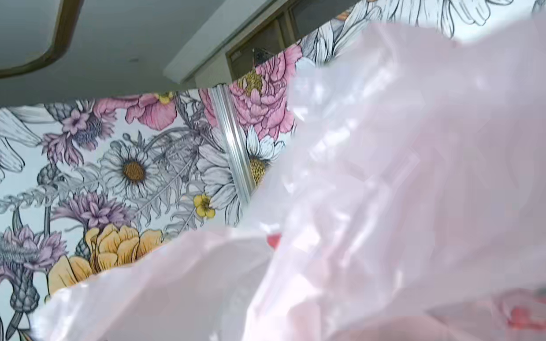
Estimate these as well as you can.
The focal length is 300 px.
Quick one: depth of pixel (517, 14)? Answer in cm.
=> 39.1 centimeters
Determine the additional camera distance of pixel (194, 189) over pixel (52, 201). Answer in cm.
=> 20.0 centimeters
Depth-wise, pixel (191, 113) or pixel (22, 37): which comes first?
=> pixel (191, 113)
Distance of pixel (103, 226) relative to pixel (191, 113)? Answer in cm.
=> 32.1 centimeters
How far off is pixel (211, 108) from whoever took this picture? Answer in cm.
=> 80.1 centimeters
